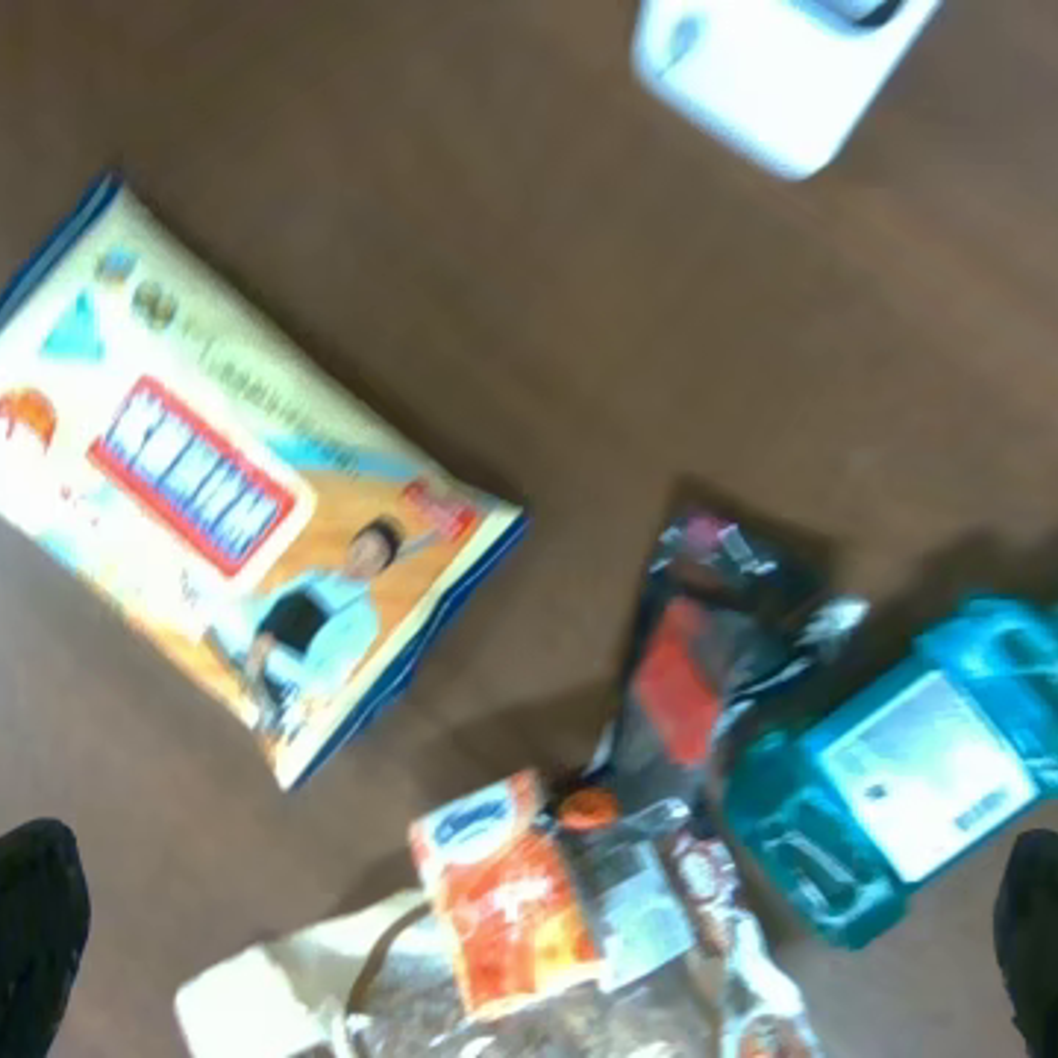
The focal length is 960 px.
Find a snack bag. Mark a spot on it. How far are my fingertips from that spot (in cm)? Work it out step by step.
Where the fingertips would meet: at (536, 876), depth ≈ 9.5 cm
Snack bag: at (130, 415), depth ≈ 37.3 cm
Ahead = object depth - fingertip depth = 37.3 - 9.5 = 27.8 cm
Right of the fingertips ≈ -15.9 cm
Down from the fingertips ≈ -7.8 cm
Straight-line distance = sqrt(ahead^2 + right^2 + down^2) = sqrt(27.8^2 + (-15.9)^2 + (-7.8)^2) = 33.0 cm
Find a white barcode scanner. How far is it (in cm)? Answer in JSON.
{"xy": [771, 69], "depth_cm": 34.5}
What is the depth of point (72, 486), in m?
0.37
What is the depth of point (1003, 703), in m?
0.34
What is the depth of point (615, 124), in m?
0.40
